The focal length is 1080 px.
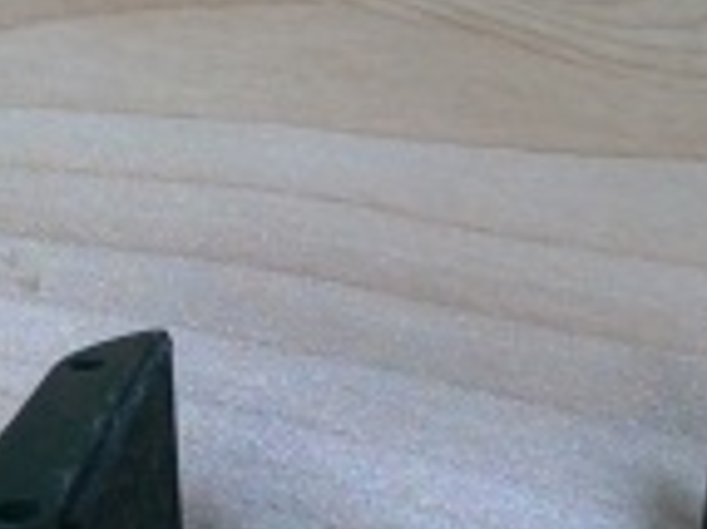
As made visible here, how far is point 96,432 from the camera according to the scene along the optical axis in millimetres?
74

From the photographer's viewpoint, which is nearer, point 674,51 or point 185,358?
point 185,358

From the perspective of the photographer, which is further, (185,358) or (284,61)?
(284,61)

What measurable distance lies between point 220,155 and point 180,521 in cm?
4.8

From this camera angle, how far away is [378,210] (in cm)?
13.0

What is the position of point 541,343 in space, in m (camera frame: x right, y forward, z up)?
(0.021, 0.119, -0.009)

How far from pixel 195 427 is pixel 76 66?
56 millimetres

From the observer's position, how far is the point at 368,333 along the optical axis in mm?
120

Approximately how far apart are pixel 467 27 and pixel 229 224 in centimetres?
4.4

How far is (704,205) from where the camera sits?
0.131 meters

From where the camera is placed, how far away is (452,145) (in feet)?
0.446

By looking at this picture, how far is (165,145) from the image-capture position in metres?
0.136

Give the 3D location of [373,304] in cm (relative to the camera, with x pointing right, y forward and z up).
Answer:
(0.2, 12.2, -0.5)

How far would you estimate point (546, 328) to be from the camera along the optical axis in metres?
0.120

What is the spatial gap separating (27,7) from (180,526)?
79 millimetres

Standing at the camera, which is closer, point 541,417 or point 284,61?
point 541,417

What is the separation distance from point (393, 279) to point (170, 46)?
47mm

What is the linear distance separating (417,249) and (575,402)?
0.086 ft

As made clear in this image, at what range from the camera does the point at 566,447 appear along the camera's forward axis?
0.367 feet

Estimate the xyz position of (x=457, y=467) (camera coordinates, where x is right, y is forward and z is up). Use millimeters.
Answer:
(11, 111, -21)

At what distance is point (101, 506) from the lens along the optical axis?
0.070 meters
